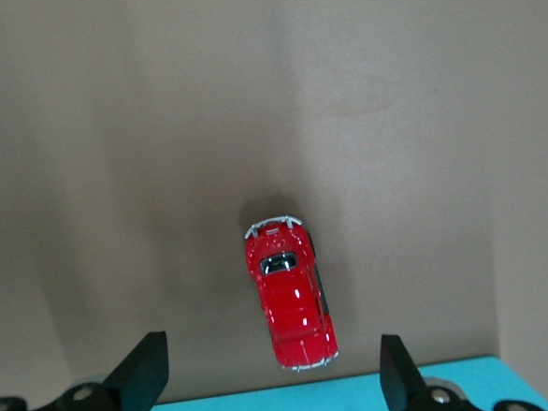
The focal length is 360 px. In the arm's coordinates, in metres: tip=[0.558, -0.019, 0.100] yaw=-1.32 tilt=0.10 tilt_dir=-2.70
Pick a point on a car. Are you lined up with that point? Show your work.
Car: at (279, 247)
Where the gripper would land: (281, 283)
Offset right in the picture ~ -0.001 m
Offset up in the picture ~ 0.021 m
Picture right, in the arm's axes = (cos(yaw), sin(yaw)) = (cos(-1.32), sin(-1.32)) = (0.248, -0.969)
Picture up, in the arm's axes = (-sin(yaw), cos(yaw)) = (0.969, 0.248)
Move = offset right * picture right + offset up * picture up = -0.001 * (0.248, -0.969) + 0.021 * (0.969, 0.248) = (0.020, 0.006) m
Target = tip + move = (0.558, -0.019) + (0.020, 0.006) = (0.578, -0.013) m
Distance to move = sqrt(0.020**2 + 0.006**2) = 0.021 m
Lined up (within 0.02 m)? 0.021 >= 0.02, so no
